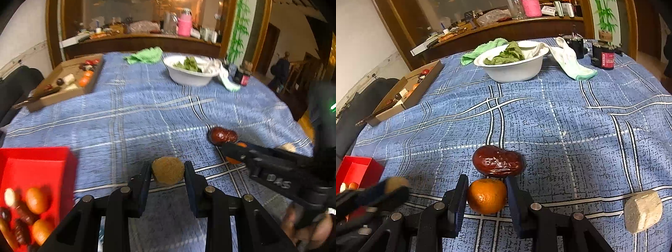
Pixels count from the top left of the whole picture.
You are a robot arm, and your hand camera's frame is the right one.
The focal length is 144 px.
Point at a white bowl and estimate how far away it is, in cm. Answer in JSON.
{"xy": [511, 71], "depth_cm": 22.1}
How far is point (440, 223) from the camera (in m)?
0.069
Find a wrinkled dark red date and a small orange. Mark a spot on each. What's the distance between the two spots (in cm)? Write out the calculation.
Wrinkled dark red date: pixel (498, 161), depth ≈ 13.2 cm
Small orange: pixel (487, 196), depth ≈ 10.1 cm
Difference in the image plane ≈ 2.4 cm
Depth difference = 13.2 - 10.1 = 3.1 cm
Straight-line distance = √(difference in the image plane² + depth difference²) = √(2.4² + 3.1²) = 3.9 cm
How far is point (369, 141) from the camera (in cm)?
33.4
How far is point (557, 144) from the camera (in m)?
0.146
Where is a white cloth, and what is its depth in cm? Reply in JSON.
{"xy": [569, 61], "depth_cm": 21.2}
